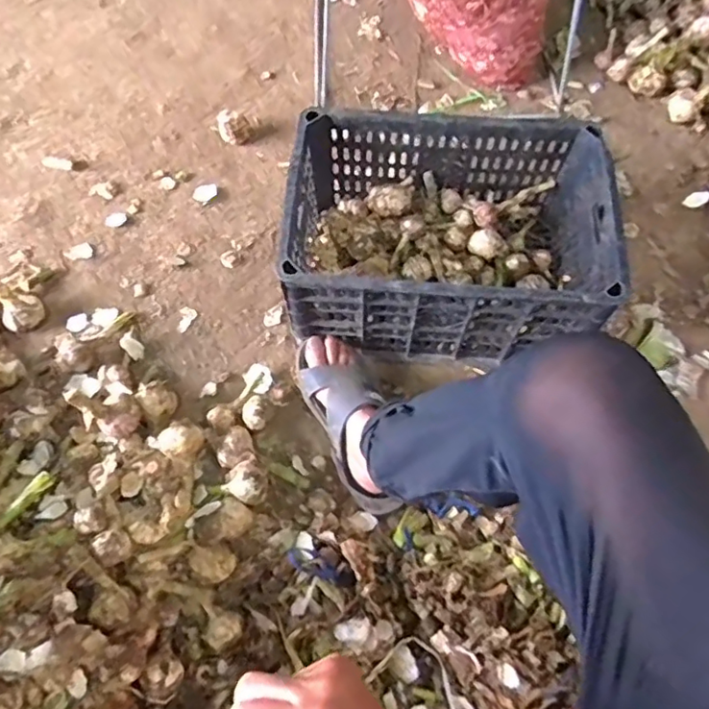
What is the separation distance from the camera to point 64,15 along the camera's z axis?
124.0 cm

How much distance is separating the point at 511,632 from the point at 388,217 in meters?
0.599

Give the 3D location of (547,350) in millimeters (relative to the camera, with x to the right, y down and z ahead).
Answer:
(121, -3, 354)

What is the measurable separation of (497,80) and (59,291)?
0.898 m

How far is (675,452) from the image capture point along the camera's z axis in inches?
13.30

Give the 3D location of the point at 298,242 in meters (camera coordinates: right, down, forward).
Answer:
(-0.077, -0.154, 0.775)

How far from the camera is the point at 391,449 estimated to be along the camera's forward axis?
620mm

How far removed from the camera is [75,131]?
3.612ft

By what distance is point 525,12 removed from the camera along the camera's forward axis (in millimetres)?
995

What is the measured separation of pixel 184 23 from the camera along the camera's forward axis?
1.222 m

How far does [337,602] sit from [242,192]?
0.719 metres

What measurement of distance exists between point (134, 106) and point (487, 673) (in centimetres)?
115.3

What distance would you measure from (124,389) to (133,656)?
0.353 meters

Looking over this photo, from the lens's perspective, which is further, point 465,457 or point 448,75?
point 448,75

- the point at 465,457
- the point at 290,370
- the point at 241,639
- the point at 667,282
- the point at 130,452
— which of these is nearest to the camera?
the point at 465,457

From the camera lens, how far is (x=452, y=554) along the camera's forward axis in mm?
758

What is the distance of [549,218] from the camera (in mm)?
963

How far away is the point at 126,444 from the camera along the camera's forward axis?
78.5 centimetres

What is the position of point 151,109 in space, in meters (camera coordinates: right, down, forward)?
(-0.404, -0.488, 1.124)

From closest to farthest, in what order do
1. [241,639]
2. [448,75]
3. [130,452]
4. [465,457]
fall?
[465,457] < [241,639] < [130,452] < [448,75]

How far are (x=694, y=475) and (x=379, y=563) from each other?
499mm

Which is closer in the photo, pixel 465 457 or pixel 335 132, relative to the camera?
pixel 465 457

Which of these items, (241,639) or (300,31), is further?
(300,31)
